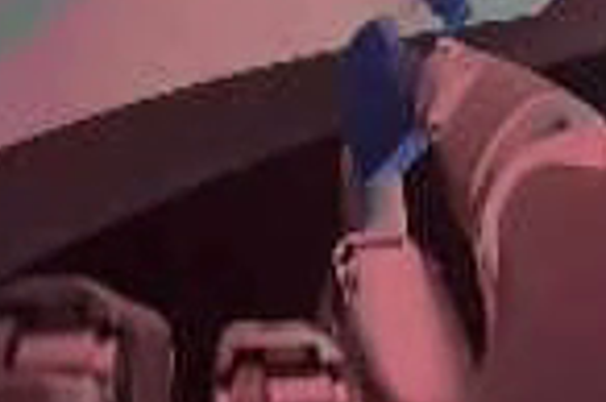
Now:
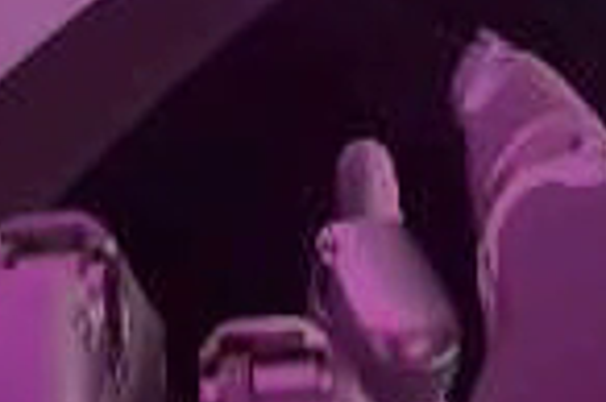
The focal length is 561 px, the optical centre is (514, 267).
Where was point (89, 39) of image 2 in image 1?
[147, 124]
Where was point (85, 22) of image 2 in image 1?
[150, 108]
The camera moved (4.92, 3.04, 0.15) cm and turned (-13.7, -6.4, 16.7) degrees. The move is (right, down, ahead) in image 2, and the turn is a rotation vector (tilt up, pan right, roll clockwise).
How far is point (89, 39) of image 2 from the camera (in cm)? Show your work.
Same point in image 1: (147, 124)
Lens distortion: too large to triangulate
Estimated depth: about 20.3 cm
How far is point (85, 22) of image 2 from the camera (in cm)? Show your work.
Same point in image 1: (150, 108)
Lens distortion: too large to triangulate
Estimated depth: about 19.4 cm
